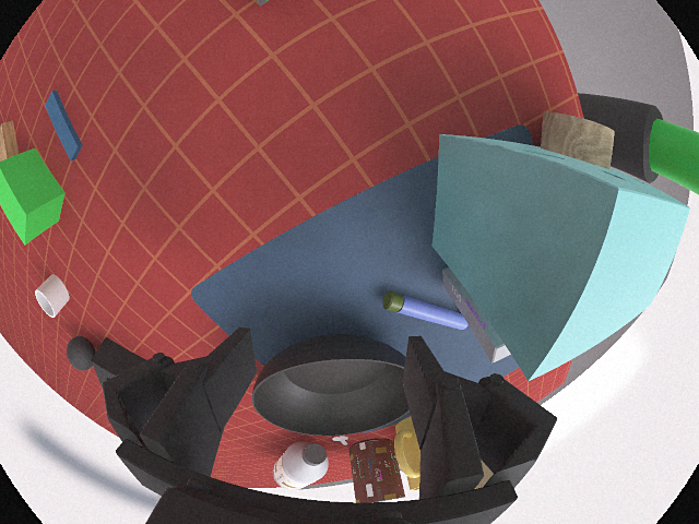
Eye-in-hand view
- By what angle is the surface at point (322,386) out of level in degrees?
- 0°
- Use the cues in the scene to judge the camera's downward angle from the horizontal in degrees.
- 58°
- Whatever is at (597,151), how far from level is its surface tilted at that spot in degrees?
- 22°
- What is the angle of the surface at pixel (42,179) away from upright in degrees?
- 0°
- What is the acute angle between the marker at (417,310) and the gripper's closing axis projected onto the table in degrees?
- 25°
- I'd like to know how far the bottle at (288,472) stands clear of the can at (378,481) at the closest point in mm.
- 41mm
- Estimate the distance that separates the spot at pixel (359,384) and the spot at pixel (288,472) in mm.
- 201mm
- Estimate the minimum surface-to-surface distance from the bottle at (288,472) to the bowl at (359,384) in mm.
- 105mm
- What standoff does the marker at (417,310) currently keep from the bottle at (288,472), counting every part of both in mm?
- 239mm
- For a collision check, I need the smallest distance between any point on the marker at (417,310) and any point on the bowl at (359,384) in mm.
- 22mm
